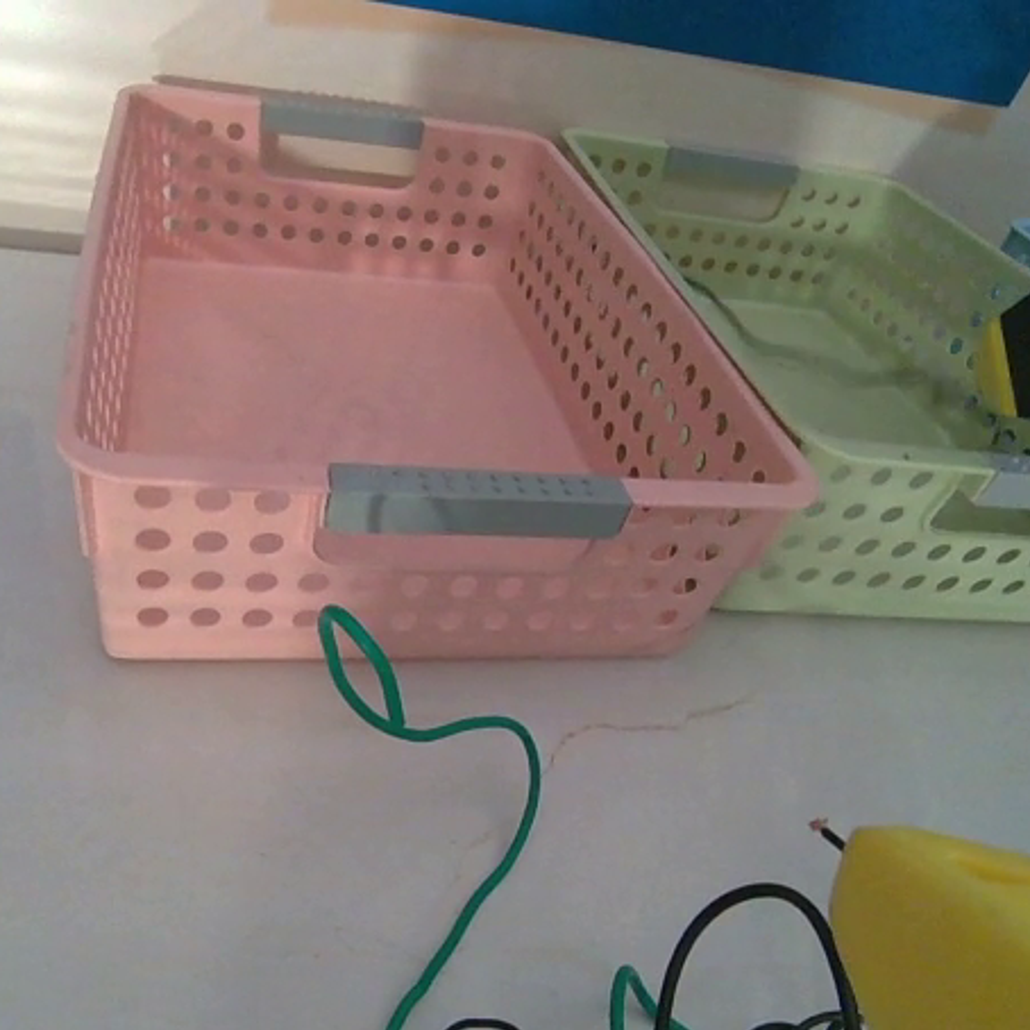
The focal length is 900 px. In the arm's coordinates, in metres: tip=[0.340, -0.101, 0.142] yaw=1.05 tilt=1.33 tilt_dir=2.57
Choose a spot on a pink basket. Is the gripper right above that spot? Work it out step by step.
Pink basket: pixel (223, 488)
Spot straight below the gripper: below the picture
Error right in the picture ≈ -0.033 m
Error up in the picture ≈ 0.120 m
Picture right, in the arm's axes = (cos(yaw), sin(yaw)) = (cos(1.05), sin(1.05)) = (0.498, 0.867)
Picture up, in the arm's axes = (-sin(yaw), cos(yaw)) = (-0.867, 0.498)
Move = error right × picture right + error up × picture up = -0.033 × (0.498, 0.867) + 0.120 × (-0.867, 0.498) = (-0.120, 0.031) m
Target = tip + move = (0.340, -0.101) + (-0.120, 0.031) = (0.220, -0.070) m
Distance to move = √((-0.120)² + 0.031²) = 0.124 m
Lined up (within 0.02 m)? 0.124 ≥ 0.02, so no
